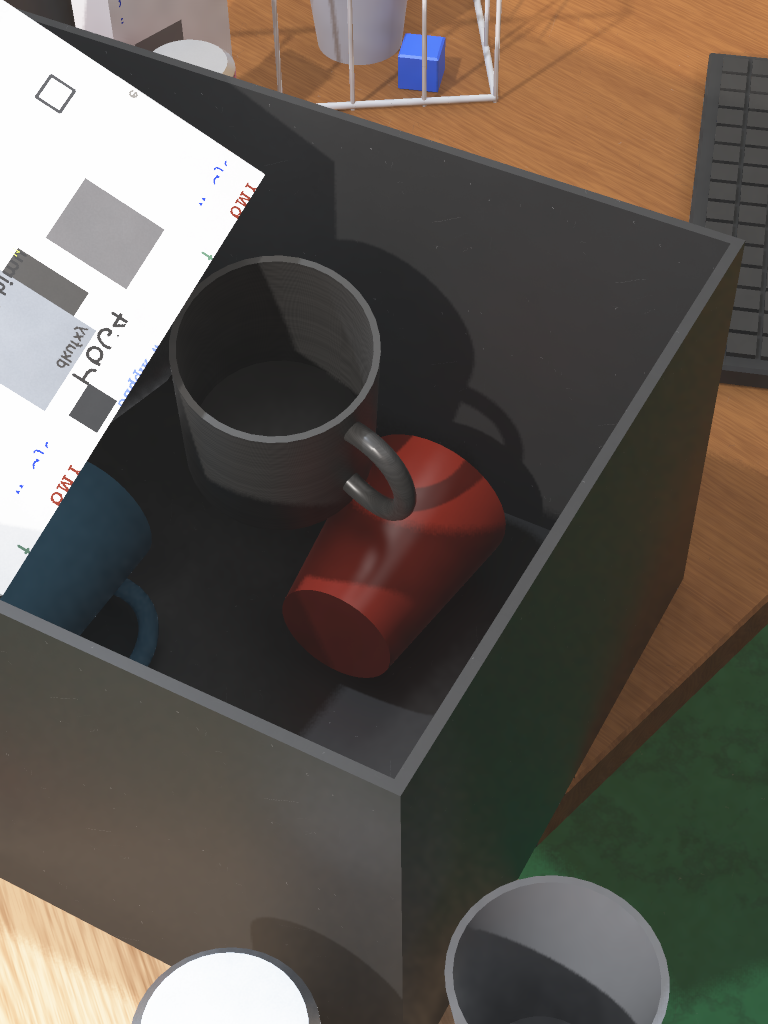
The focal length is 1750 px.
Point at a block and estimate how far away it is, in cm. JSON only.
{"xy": [414, 62], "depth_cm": 114.2}
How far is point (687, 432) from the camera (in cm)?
75.2
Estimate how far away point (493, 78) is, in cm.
115.9
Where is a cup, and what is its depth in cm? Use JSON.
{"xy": [393, 563], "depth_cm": 79.6}
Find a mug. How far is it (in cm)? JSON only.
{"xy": [283, 381], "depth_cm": 84.0}
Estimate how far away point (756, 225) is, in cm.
104.1
